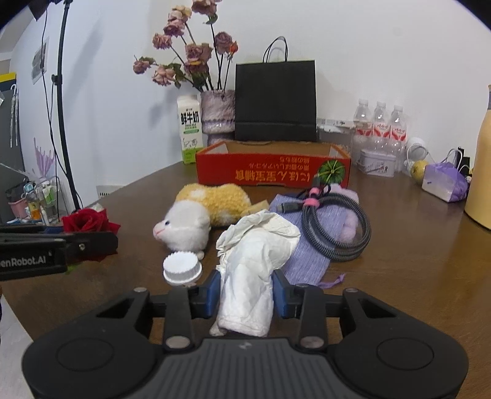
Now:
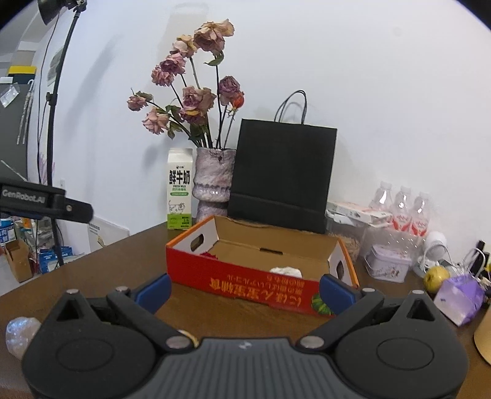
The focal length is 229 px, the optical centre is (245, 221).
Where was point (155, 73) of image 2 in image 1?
[155, 39]
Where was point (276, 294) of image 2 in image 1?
[289, 173]
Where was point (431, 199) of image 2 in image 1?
[404, 110]
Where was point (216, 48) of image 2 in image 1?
[211, 11]
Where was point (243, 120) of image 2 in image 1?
[237, 65]
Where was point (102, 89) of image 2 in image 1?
[96, 68]
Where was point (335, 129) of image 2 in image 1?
[313, 61]
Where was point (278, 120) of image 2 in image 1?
[265, 61]
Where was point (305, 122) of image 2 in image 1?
[288, 59]
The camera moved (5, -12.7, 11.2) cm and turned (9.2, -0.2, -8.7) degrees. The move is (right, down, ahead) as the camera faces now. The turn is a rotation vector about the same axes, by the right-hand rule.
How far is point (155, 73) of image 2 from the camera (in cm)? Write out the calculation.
Same point in image 1: (155, 39)
Lens distortion: too large to triangulate
Depth ≈ 51.1 cm
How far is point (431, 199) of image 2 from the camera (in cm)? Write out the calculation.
Same point in image 1: (404, 110)
Lens distortion: too large to triangulate
Depth ≈ 49.7 cm
